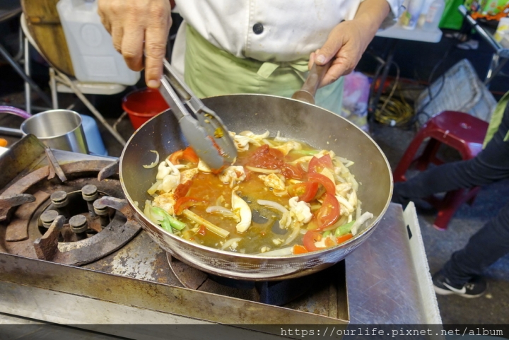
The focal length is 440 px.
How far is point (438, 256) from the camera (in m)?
1.044
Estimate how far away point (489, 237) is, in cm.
83.3
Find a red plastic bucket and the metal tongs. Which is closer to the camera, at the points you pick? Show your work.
Red plastic bucket: at (143, 105), depth ≈ 126.0 cm
Metal tongs: at (199, 126), depth ≈ 54.6 cm
Depths: 54.6 < 126.0
Closer: metal tongs
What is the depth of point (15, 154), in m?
0.591
